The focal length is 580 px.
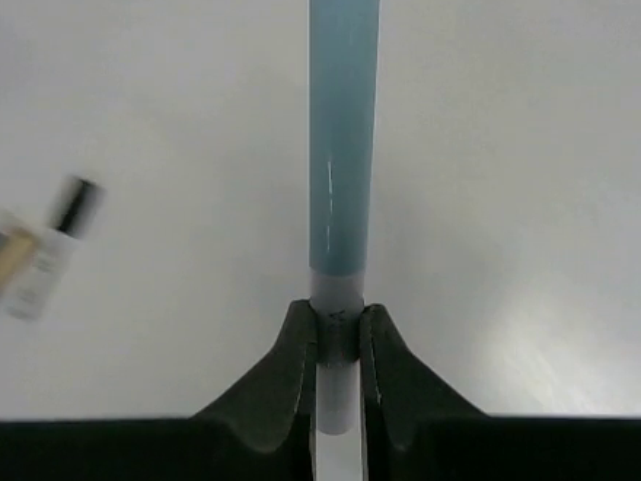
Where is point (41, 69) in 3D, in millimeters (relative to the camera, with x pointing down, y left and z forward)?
(-110, 179, 375)

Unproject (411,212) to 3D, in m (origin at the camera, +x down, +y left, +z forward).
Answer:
(-0.015, -0.049, 0.305)

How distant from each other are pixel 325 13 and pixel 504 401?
233 mm

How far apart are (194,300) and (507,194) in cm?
18.2

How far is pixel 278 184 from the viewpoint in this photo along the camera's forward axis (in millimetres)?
325

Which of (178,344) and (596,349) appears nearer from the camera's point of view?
(596,349)

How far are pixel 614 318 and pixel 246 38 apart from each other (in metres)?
0.255

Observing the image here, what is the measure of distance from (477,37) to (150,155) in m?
0.201

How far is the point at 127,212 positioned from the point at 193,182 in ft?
0.146

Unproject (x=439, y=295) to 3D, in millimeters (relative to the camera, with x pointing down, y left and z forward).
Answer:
(28, -62, 297)

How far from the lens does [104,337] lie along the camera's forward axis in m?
0.340

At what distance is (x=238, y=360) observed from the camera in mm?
318

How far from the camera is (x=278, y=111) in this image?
1.086 ft

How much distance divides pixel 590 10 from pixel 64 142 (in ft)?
1.039

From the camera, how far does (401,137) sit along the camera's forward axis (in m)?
0.311

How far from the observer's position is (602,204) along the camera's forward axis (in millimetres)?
282

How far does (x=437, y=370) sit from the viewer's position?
11.49 inches

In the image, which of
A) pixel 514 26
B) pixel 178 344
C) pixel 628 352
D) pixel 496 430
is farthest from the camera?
pixel 178 344

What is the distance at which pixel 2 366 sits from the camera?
35.4 centimetres

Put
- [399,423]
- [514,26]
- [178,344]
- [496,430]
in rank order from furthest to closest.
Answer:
[178,344] → [514,26] → [399,423] → [496,430]

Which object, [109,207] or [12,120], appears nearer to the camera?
[109,207]

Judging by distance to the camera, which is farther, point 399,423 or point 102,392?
point 102,392

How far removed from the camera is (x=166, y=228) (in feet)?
1.111
